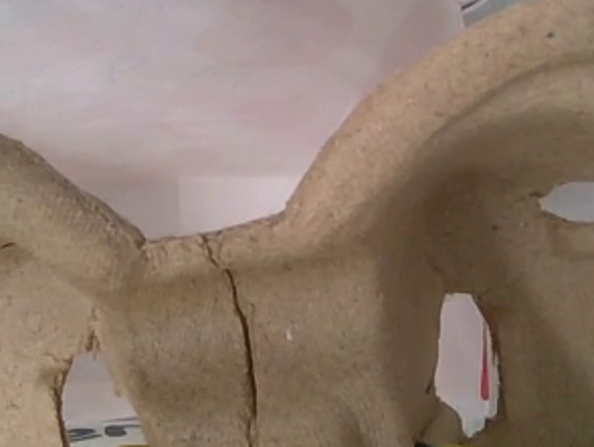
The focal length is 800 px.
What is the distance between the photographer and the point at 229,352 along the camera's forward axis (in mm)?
79

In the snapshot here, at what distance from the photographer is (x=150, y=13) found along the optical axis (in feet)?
0.788

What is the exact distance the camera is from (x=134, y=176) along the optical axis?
405 millimetres

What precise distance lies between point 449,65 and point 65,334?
0.057m

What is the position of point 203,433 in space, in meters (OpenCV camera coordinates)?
(-0.009, 0.021, 0.079)

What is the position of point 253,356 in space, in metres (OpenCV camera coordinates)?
(-0.004, 0.013, 0.080)

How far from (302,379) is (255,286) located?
0.034 ft

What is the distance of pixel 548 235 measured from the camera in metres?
0.098

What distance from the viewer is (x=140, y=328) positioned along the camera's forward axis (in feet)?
0.261

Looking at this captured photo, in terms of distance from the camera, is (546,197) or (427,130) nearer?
(427,130)

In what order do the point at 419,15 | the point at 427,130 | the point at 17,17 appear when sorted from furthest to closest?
the point at 17,17, the point at 419,15, the point at 427,130

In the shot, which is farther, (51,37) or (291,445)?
(51,37)

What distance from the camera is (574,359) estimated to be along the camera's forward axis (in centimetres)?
10.0

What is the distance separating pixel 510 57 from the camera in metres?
0.072

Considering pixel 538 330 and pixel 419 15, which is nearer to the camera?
pixel 538 330

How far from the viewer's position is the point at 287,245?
0.078m

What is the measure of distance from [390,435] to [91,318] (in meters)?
0.039

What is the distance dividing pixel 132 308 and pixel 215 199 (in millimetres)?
342

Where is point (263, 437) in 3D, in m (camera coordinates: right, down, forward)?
(-0.003, 0.021, 0.079)

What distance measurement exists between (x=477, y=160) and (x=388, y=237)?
0.014m

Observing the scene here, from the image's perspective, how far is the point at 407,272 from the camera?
0.303 ft

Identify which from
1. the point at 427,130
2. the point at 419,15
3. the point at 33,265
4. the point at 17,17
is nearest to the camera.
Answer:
the point at 427,130

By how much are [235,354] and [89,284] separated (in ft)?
0.053
